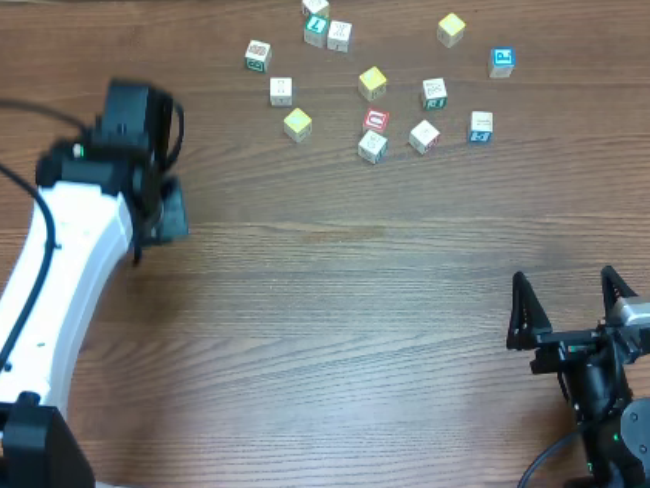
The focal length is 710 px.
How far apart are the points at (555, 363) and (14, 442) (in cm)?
50.0
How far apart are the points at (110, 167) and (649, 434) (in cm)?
48.7
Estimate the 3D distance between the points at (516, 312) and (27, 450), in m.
0.501
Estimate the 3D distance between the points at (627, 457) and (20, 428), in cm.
48.4
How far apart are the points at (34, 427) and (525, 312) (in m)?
0.475
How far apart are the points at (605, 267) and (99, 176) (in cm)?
52.7
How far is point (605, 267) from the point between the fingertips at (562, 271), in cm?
4.8
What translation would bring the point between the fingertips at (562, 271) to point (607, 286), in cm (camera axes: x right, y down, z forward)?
5.0, 1.7, 0.5
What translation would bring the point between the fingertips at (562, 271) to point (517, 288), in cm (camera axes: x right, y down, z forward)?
-5.1, 1.7, -1.1
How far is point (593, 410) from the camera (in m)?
0.670
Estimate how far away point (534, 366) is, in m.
0.720
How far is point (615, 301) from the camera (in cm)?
75.4
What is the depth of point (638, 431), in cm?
58.7
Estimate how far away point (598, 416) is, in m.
0.666
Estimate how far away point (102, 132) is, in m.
0.610
